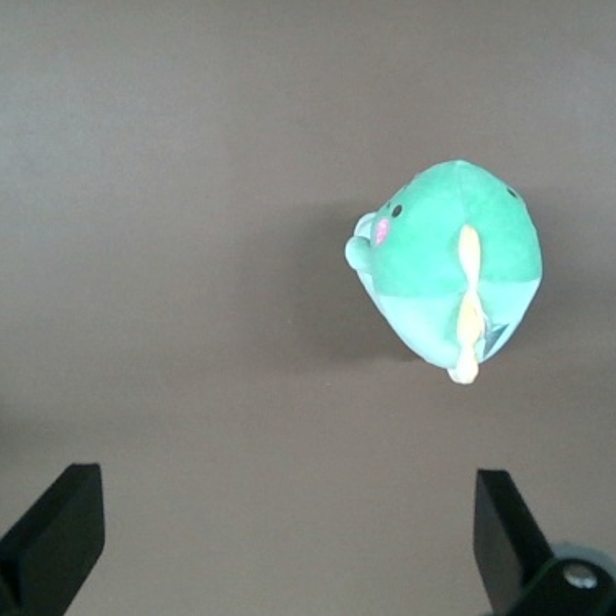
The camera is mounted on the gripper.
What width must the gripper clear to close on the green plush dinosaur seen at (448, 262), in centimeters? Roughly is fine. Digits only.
11
